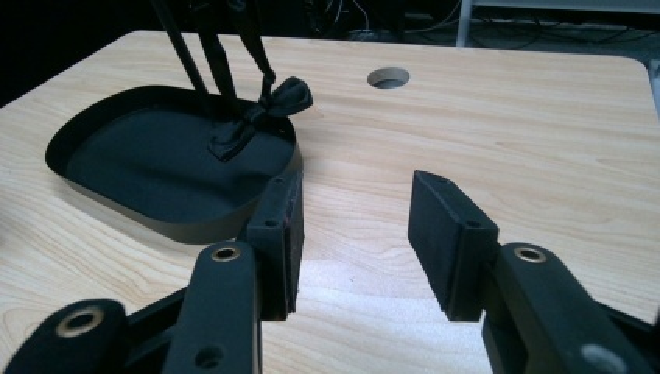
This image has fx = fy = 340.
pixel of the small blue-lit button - small blue-lit button not found
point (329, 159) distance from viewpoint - 31.8cm
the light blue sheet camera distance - not visible
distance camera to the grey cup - not in this picture
